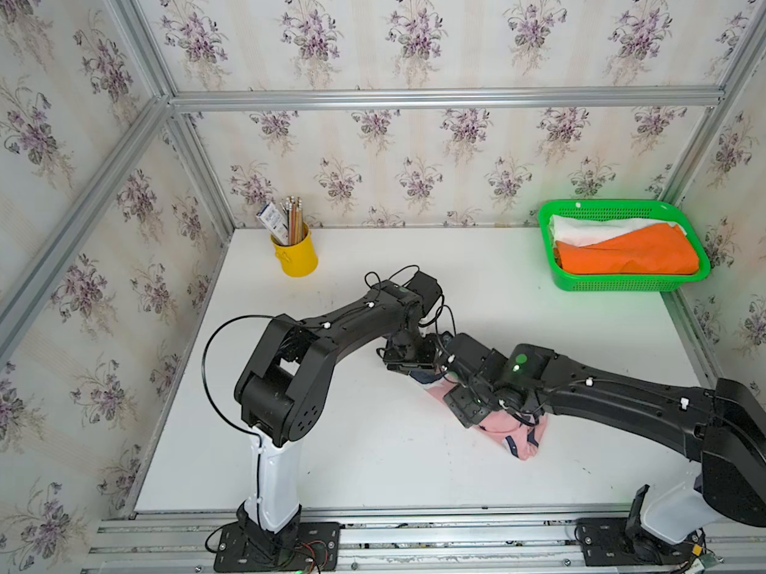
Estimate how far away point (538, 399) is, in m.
0.537
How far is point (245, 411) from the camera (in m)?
0.541
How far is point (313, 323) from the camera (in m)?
0.557
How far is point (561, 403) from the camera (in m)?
0.525
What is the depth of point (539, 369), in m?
0.566
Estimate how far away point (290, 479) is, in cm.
60.6
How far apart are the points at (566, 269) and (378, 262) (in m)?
0.466
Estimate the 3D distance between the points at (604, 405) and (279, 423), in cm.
36.7
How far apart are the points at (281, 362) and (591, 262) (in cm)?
75.0
